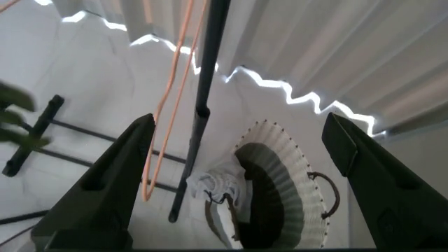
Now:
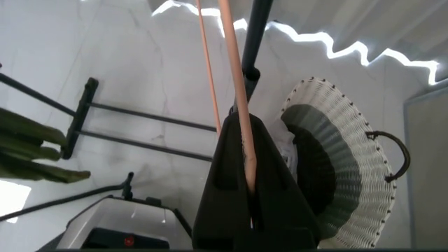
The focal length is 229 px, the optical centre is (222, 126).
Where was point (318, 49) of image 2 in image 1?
[279, 95]
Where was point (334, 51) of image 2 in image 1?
[292, 98]
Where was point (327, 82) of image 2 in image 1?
[277, 126]
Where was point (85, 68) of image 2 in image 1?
[52, 86]
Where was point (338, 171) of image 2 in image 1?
[286, 208]
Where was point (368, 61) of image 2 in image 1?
[320, 109]
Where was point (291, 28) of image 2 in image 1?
[257, 73]
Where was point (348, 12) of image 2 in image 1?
[304, 68]
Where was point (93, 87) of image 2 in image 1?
[57, 105]
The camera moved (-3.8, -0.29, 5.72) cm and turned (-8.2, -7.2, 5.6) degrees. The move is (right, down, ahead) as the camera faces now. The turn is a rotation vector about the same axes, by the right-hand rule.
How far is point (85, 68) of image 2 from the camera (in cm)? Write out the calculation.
In image 1: (52, 86)
Lens distortion: small
Without the rotation = (52, 86) rotated by (8.2, 7.2, -5.6) degrees = (85, 71)
Shift in y = 71 − 68 = 3 px, too small to triangulate
Depth ≈ 115.8 cm
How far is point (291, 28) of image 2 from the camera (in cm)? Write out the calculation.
In image 1: (257, 73)
Lens distortion: small
Without the rotation = (257, 73) rotated by (8.2, 7.2, -5.6) degrees = (282, 30)
Shift in x = 282 − 291 = -9 px, too small to triangulate
Depth ≈ 120.6 cm
